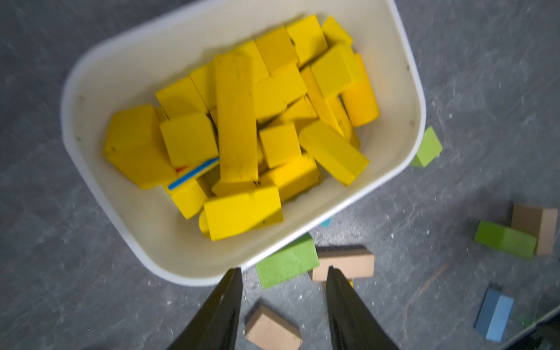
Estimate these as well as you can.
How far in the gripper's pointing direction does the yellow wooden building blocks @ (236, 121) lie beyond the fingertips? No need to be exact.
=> 4 in.
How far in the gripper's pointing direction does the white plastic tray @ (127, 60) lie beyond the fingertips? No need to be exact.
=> 3 in.
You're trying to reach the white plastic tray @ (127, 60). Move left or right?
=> Left.
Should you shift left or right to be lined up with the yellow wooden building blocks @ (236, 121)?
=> Left.
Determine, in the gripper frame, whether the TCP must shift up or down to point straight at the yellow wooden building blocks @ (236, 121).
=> Up.
